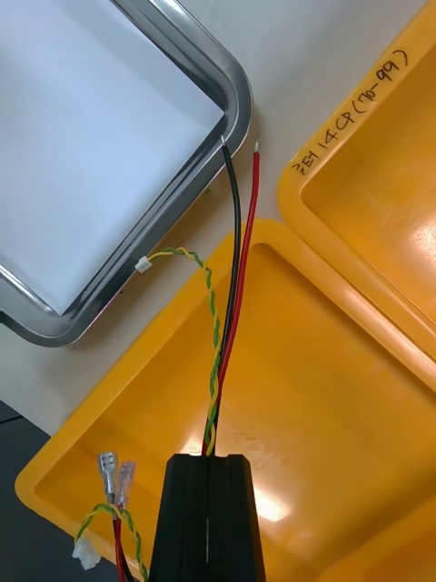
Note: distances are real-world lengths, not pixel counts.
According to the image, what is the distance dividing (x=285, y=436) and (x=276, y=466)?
0.035m

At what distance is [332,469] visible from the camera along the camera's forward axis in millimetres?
343

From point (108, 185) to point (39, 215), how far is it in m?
0.063

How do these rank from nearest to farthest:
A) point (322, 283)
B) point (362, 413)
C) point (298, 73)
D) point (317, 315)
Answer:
point (322, 283) < point (298, 73) < point (317, 315) < point (362, 413)

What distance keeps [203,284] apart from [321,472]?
0.797 ft

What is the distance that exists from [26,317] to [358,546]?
398 millimetres

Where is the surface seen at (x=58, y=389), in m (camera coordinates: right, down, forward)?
(-0.144, 0.094, 0.339)

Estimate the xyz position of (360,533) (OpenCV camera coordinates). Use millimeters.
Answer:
(154, 250, 365)

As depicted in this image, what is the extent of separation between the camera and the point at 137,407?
0.337 metres

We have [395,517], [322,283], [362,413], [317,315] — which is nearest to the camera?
[322,283]

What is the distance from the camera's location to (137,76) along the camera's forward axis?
0.251 m

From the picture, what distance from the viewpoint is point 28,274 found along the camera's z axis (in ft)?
0.995

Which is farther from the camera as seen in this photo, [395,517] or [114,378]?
[395,517]

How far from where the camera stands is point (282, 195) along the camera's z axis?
0.207 metres

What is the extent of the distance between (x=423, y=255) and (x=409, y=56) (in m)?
0.146

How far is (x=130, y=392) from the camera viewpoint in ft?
1.089

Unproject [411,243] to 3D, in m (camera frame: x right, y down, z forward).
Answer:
(0.154, -0.036, 0.274)

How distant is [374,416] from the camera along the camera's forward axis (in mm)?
322

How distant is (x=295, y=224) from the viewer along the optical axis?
0.212 metres

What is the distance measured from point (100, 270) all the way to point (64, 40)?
16.5cm

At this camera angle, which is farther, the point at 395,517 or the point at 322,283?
the point at 395,517

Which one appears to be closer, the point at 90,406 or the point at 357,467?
the point at 90,406

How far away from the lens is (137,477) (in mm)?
363
